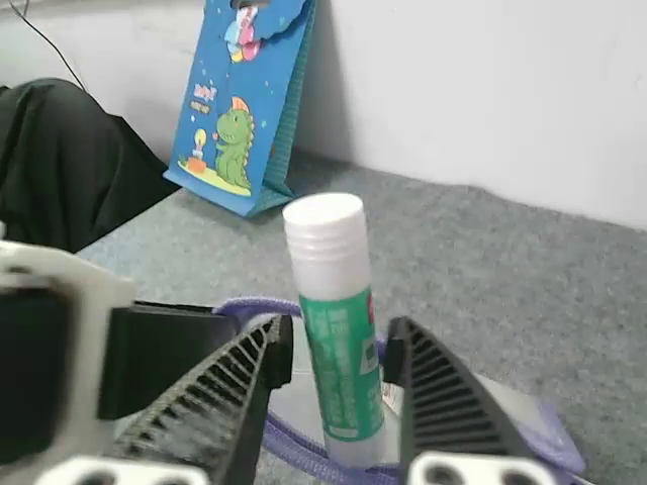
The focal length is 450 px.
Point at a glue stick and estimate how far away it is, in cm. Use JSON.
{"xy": [325, 222], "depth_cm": 10.7}
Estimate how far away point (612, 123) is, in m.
0.38
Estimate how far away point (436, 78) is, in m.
0.46
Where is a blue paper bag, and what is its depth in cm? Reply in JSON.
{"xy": [235, 135], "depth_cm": 54.9}
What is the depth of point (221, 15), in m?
0.57
